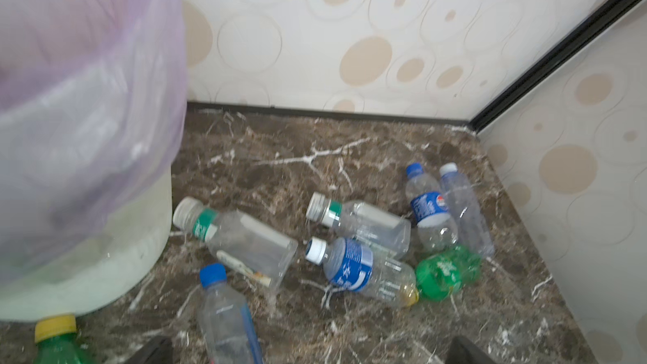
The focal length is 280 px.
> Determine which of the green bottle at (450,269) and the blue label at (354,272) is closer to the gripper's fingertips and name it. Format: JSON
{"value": "blue label"}
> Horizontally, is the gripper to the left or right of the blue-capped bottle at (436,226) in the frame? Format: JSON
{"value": "left"}
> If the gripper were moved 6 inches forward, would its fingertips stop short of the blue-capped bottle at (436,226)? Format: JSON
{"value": true}
